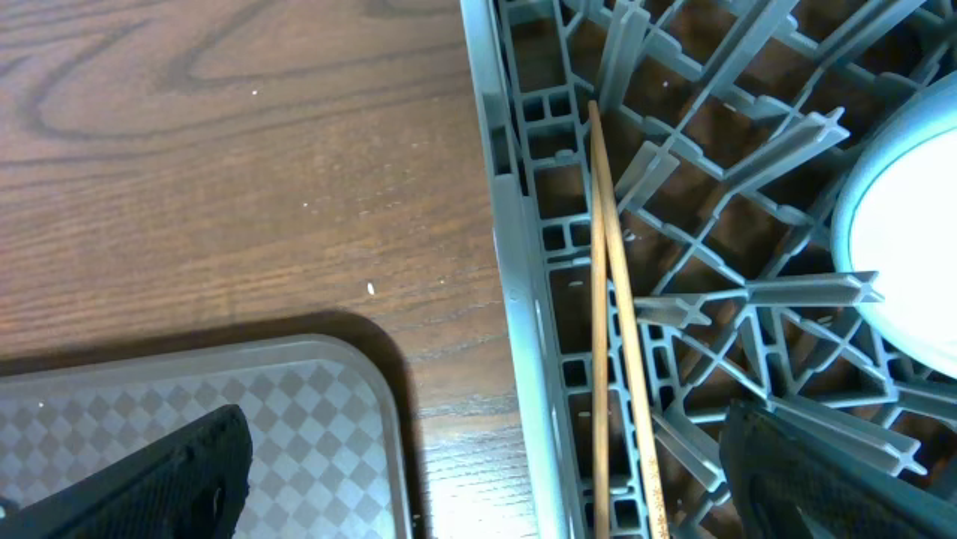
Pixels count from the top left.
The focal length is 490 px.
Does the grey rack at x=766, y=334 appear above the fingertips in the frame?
yes
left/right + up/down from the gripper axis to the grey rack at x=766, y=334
137 mm right and 52 mm down
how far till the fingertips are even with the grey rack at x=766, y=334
122 mm
